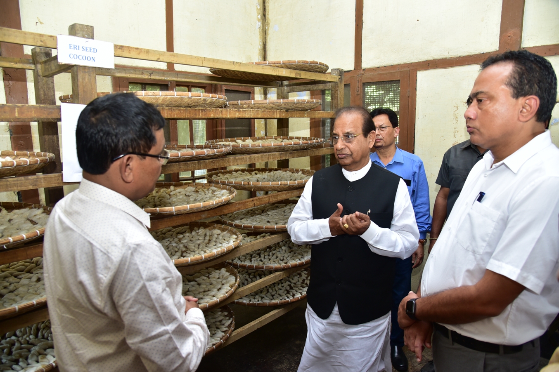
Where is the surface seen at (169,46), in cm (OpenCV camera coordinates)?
(-120, -152, 374)

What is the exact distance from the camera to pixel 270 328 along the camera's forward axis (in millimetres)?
3113

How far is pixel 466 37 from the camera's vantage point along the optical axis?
10.1 ft

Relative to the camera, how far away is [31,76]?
2.92 meters

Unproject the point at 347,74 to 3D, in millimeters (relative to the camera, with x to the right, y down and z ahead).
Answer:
(782, -1273, 3928)

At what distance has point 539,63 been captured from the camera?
1.06 m

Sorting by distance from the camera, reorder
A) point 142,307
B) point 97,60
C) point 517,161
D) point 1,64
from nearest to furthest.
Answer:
1. point 142,307
2. point 517,161
3. point 97,60
4. point 1,64

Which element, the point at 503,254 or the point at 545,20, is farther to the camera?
the point at 545,20

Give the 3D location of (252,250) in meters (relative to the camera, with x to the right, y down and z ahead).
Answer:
(-0.19, 0.44, 2.38)

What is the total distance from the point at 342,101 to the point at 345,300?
185 cm

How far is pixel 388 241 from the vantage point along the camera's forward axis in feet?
5.65

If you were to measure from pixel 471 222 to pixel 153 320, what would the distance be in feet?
3.44

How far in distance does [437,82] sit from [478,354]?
2755 mm

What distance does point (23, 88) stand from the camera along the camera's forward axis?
286 cm

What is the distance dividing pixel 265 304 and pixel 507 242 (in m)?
1.94

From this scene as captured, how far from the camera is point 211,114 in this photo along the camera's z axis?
2025 millimetres

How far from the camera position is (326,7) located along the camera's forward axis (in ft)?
13.2

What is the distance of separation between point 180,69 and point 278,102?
2.02 metres

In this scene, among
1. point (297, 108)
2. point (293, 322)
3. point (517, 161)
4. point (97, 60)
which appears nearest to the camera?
point (517, 161)

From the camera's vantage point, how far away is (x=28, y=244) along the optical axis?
1.80 metres

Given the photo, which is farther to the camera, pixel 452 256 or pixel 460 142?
pixel 460 142

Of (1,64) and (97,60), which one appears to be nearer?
(97,60)

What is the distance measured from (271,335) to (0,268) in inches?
79.8
